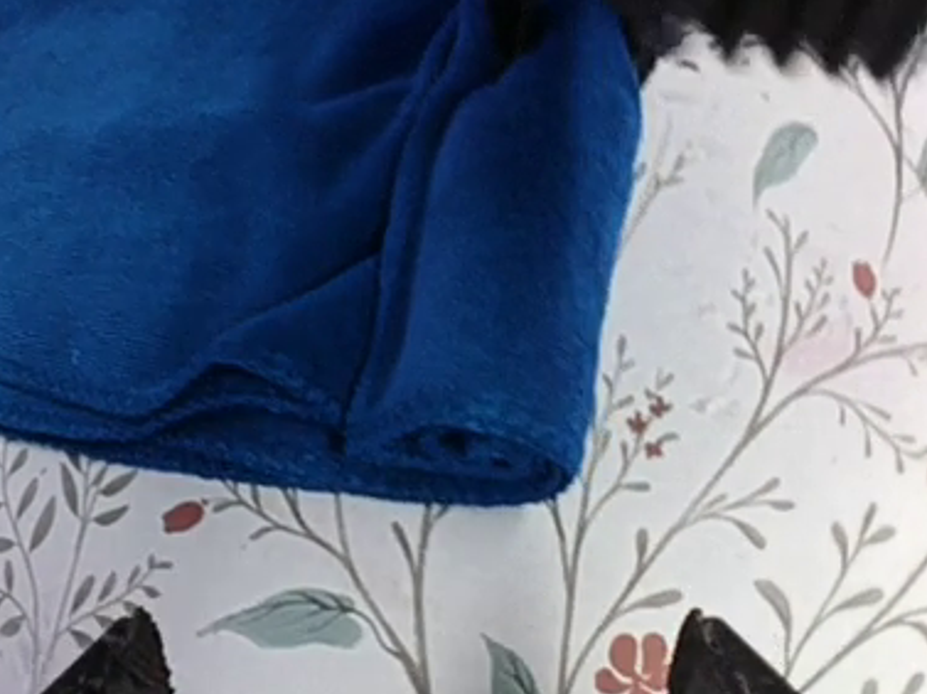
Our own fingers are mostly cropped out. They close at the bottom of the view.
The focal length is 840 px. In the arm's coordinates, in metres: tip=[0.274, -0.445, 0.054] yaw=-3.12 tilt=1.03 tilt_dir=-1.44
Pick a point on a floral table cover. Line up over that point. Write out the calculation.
Floral table cover: at (903, 436)
Going straight down, the gripper lands at: (476, 681)
Gap right in the image ~ 0.086 m
Gap up in the image ~ 0.037 m
Image right, in the arm's axes = (cos(yaw), sin(yaw)) = (cos(-3.12), sin(-3.12)) = (-1.000, -0.022)
Image up, in the arm's axes = (-sin(yaw), cos(yaw)) = (0.022, -1.000)
Move = gap right * image right + gap up * image up = 0.086 * (-1.000, -0.022) + 0.037 * (0.022, -1.000) = (-0.085, -0.039) m
Target = tip + move = (0.274, -0.445) + (-0.085, -0.039) = (0.189, -0.484) m
Distance to move = sqrt((-0.085)**2 + (-0.039)**2) = 0.094 m
Lined up before moving (within 0.02 m)? 0.094 >= 0.02, so no
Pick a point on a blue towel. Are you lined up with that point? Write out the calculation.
Blue towel: at (237, 220)
Going straight down, the gripper lands at: (476, 681)
Gap right in the image ~ -0.048 m
Gap up in the image ~ 0.096 m
Image right, in the arm's axes = (cos(yaw), sin(yaw)) = (cos(-3.12), sin(-3.12)) = (-1.000, -0.022)
Image up, in the arm's axes = (-sin(yaw), cos(yaw)) = (0.022, -1.000)
Move = gap right * image right + gap up * image up = -0.048 * (-1.000, -0.022) + 0.096 * (0.022, -1.000) = (0.050, -0.095) m
Target = tip + move = (0.274, -0.445) + (0.050, -0.095) = (0.324, -0.540) m
Distance to move = sqrt(0.050**2 + (-0.095)**2) = 0.107 m
Lined up (within 0.02 m)? 0.107 >= 0.02, so no
